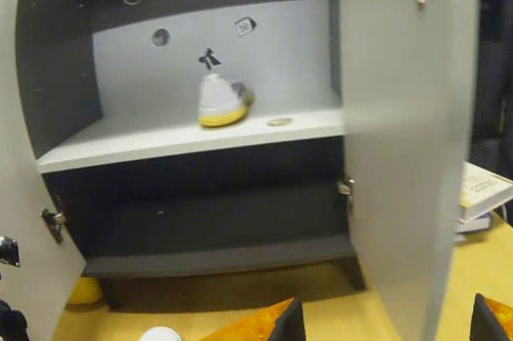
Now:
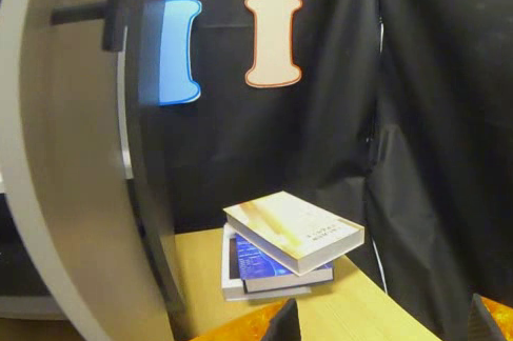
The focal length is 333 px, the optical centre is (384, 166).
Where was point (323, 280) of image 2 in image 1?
[481, 228]
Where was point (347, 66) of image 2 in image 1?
[488, 39]
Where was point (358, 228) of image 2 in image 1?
[512, 184]
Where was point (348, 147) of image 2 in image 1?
[488, 111]
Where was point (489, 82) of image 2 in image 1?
out of view
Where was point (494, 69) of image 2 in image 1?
out of view
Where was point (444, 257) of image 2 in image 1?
out of view
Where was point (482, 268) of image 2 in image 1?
out of view
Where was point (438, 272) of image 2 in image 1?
out of view
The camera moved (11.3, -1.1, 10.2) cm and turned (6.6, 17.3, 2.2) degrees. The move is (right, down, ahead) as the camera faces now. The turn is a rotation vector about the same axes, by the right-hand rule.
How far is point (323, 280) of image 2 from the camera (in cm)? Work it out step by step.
In image 1: (481, 228)
Lens distortion: too large to triangulate
Depth by eye ~ 60.1 cm
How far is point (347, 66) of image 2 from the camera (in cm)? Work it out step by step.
In image 1: (488, 39)
Lens distortion: too large to triangulate
Depth by eye ~ 89.4 cm
